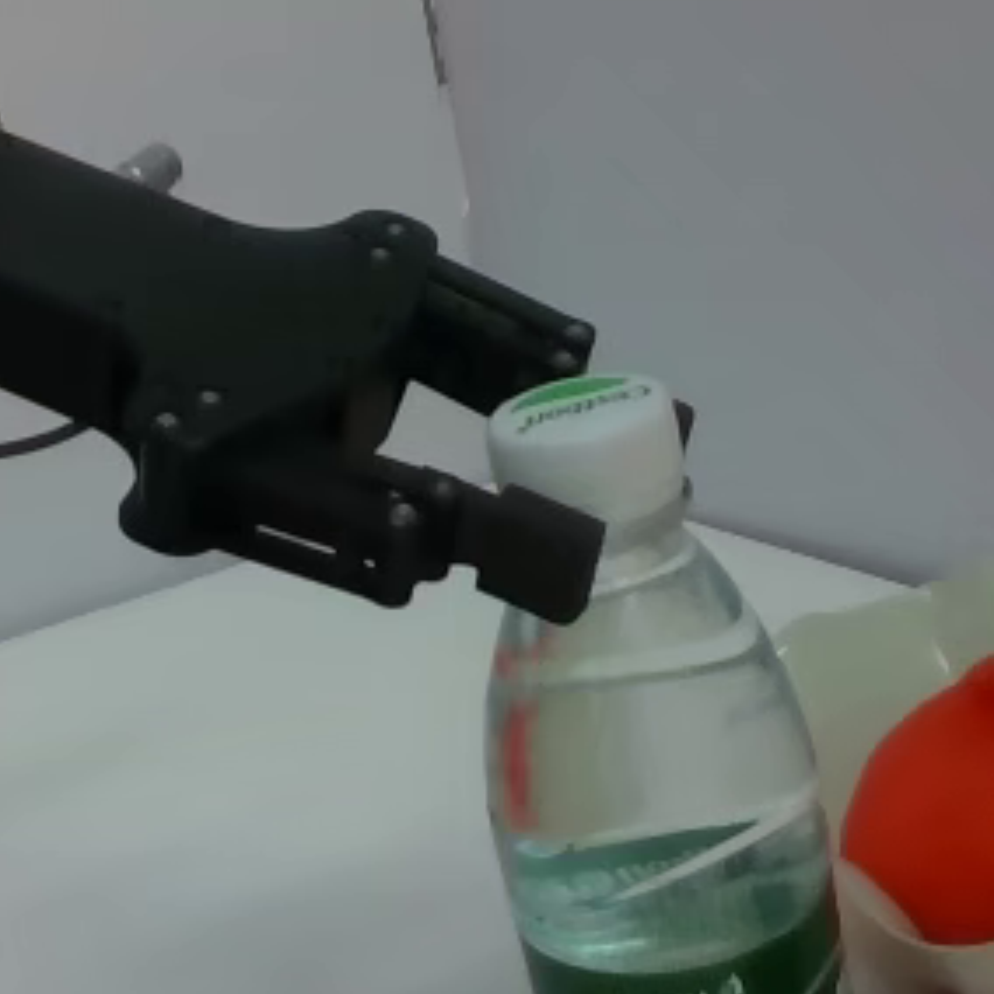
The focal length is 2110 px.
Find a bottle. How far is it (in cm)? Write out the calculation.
Location: (656, 803)
Edge pixels: (509, 880), (823, 823)
Span in pixels = sqrt((823 - 509)^2 + (880 - 823)^2) = 319 px
Actual span: about 5.8 cm
Depth = focal length * actual span / span in pixels = 2110 * 5.8 / 319 = 38.4 cm
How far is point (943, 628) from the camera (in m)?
0.593
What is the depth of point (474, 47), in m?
0.928
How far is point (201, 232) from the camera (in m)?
0.381
